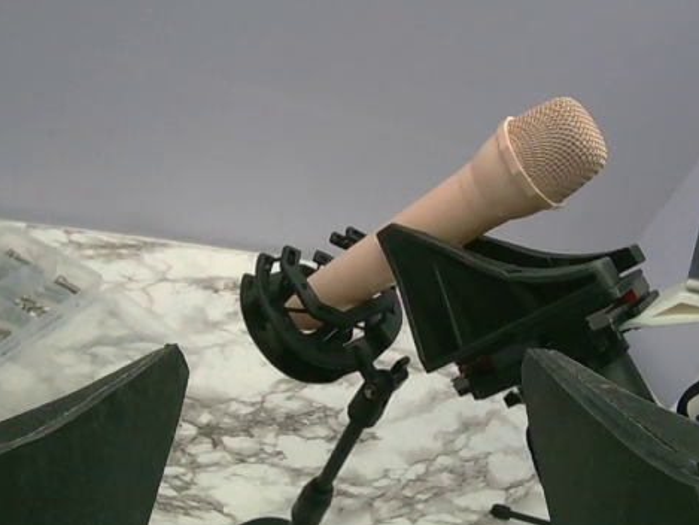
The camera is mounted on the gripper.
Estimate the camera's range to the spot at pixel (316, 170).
32.8in

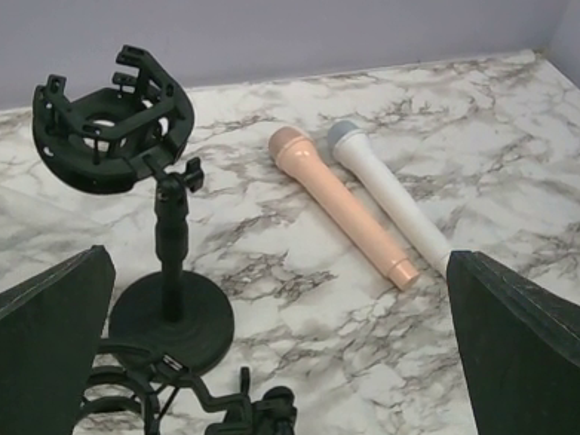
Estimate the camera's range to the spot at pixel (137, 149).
15.4in

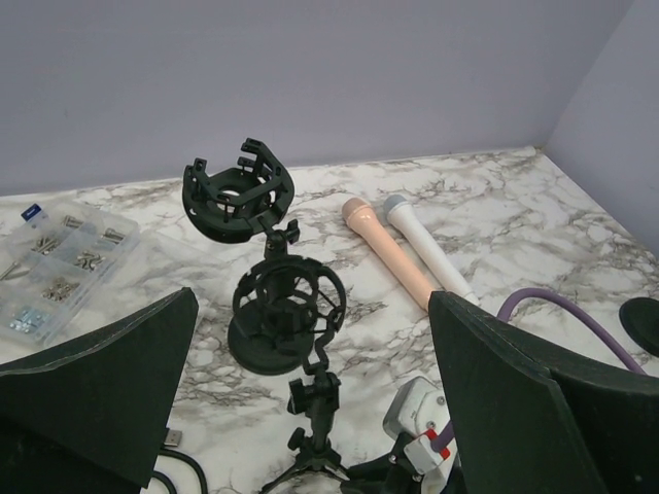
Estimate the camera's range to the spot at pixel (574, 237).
29.4in

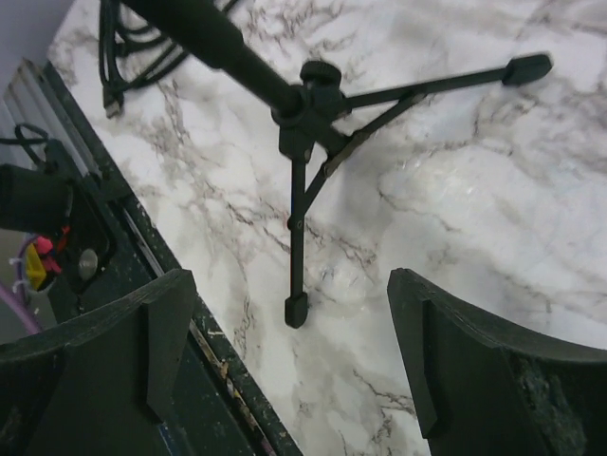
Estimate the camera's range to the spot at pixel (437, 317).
3.9in

